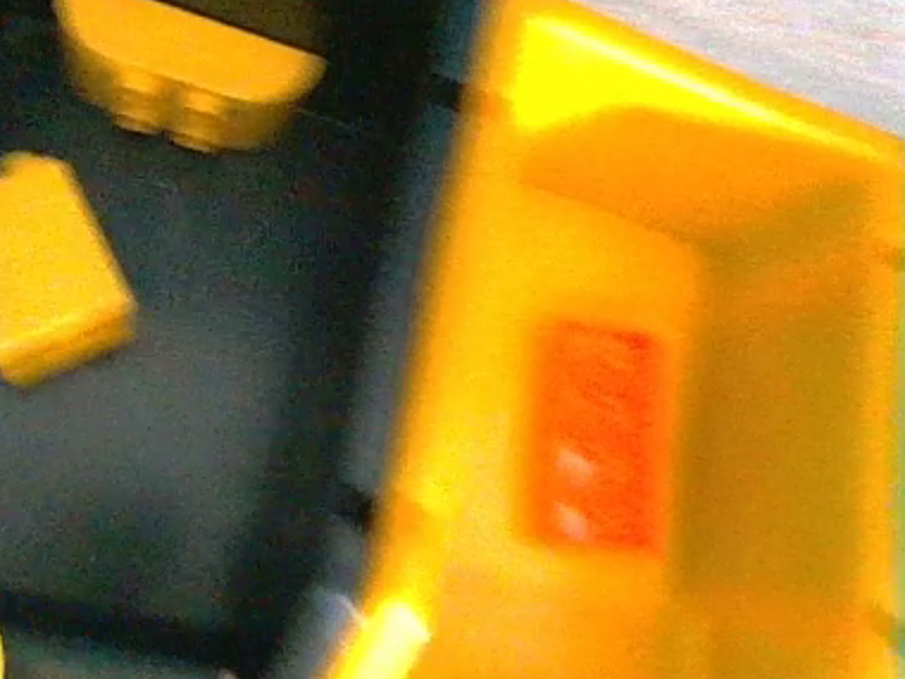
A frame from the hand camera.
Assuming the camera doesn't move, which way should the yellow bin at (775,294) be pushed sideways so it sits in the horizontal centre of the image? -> left
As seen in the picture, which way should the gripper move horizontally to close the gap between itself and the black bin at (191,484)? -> left
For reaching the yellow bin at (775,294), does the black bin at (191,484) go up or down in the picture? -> up
